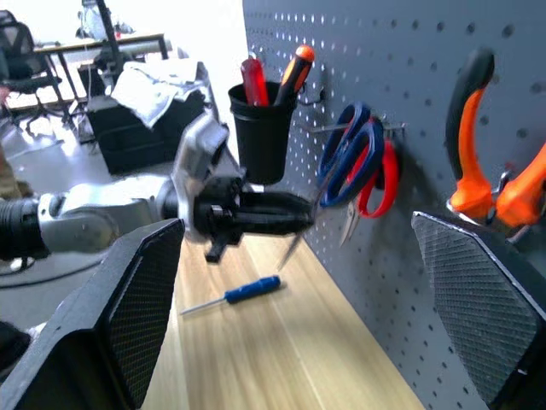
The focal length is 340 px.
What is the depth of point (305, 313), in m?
0.473
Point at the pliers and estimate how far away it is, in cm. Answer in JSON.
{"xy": [516, 205], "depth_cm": 17.0}
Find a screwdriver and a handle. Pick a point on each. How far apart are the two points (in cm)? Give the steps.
Screwdriver: pixel (270, 284), depth ≈ 51.3 cm
Handle: pixel (299, 67), depth ≈ 36.6 cm
Gap in the image plane ≈ 27.2 cm
Depth gap = 51.3 − 36.6 = 14.7 cm
Total distance = √(gap in the image plane² + depth gap²) = √(27.2² + 14.7²) = 30.9 cm
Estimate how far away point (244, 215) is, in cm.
33.3
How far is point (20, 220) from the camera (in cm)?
33.6
